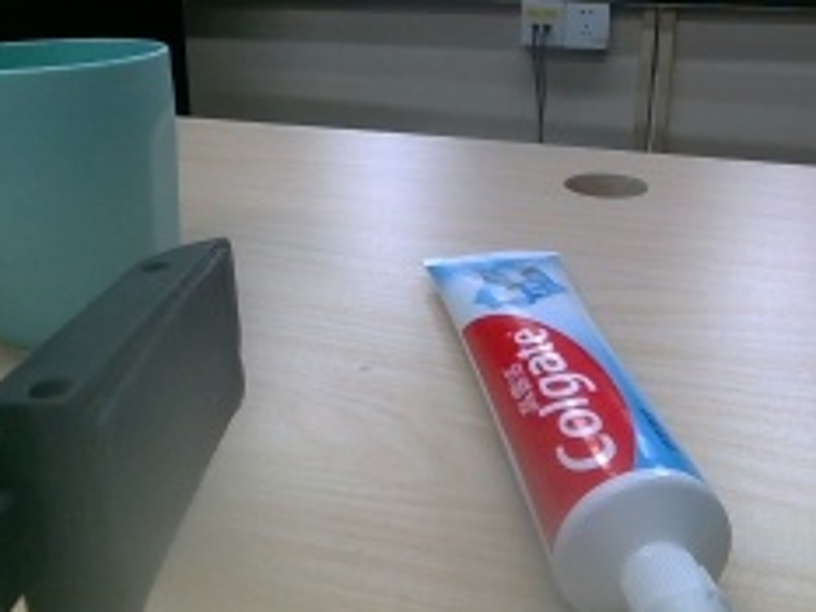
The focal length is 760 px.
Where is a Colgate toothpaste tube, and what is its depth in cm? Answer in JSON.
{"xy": [621, 501], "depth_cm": 14.9}
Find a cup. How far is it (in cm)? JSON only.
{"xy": [43, 117], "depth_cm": 23.6}
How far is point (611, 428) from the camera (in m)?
0.168
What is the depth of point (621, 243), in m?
0.367
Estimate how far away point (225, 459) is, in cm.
21.4
